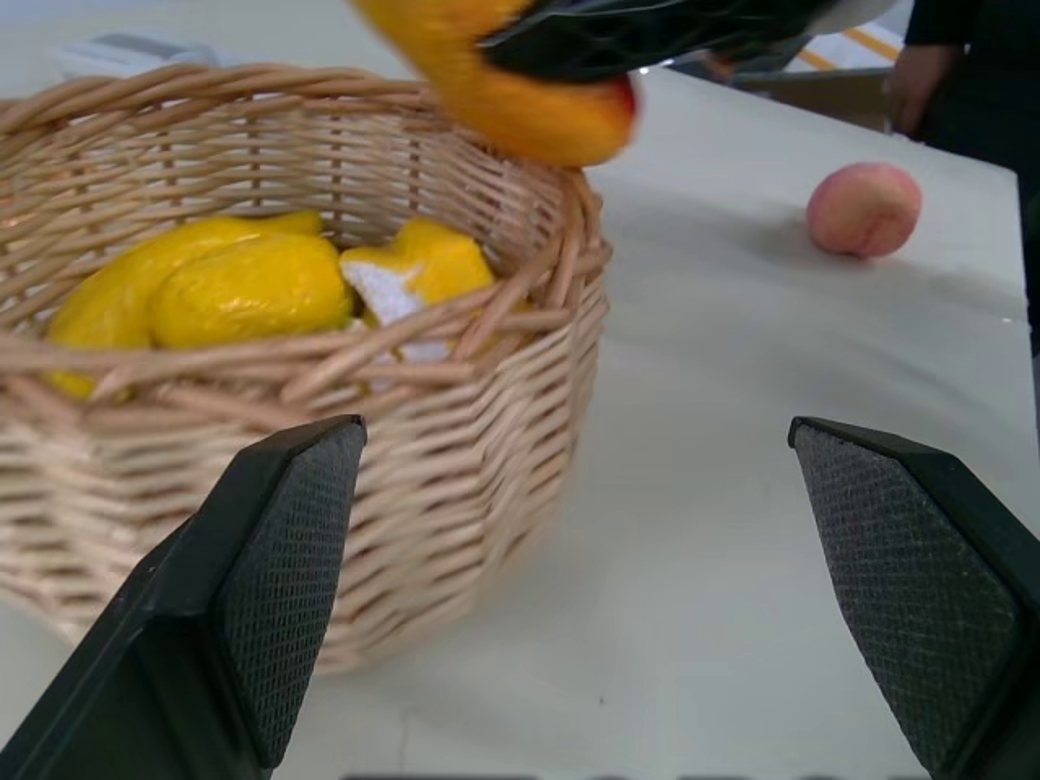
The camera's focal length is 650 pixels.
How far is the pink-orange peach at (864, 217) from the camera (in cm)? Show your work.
Physical size ≈ 5.9 cm
Opposite edges: (864, 163), (864, 259)
Size in pixels = 259 − 163 = 96 px
Depth = focal length × physical size / size in pixels = 650 × 5.9 / 96 = 39.9 cm
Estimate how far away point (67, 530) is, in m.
0.137
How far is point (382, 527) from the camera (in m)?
0.144
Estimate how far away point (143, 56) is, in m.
0.421
